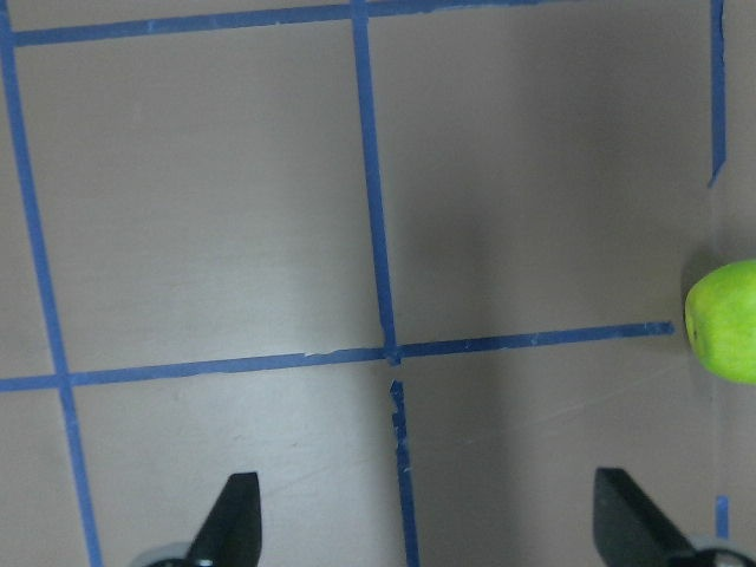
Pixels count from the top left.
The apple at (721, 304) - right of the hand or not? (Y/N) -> Y
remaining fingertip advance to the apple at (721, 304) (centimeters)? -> 20.8 cm ahead.
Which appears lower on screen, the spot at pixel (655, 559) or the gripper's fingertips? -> The spot at pixel (655, 559) is lower in the picture.
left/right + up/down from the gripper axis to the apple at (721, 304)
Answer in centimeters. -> Go 21.1 cm to the right and 2.2 cm up.
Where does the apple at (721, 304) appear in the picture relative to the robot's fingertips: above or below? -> The apple at (721, 304) appears above the robot's fingertips in the picture.
